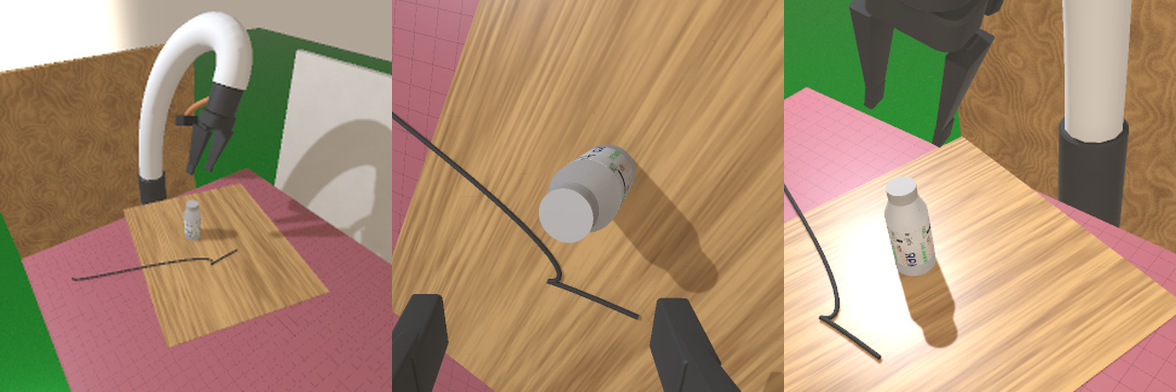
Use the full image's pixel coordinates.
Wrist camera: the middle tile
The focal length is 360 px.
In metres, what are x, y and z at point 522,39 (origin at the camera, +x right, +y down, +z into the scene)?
(-0.051, -0.121, 0.274)

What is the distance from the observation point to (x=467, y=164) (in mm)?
317

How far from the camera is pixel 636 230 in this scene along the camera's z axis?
293 millimetres

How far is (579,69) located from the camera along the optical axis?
27.0 centimetres

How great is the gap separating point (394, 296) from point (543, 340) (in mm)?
184

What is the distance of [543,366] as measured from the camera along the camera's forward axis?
35.9cm

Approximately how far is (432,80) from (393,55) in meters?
0.046

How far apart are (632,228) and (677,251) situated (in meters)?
0.038

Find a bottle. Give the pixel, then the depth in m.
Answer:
(587, 193), 0.189 m

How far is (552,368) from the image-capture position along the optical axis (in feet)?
1.169

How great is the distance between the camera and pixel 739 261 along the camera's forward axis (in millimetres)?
280

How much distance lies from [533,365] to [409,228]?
0.625 feet

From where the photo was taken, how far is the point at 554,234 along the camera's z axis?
19.2cm

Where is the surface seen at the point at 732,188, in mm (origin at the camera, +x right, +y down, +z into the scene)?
(100, -5, 267)

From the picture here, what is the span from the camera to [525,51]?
0.904 feet
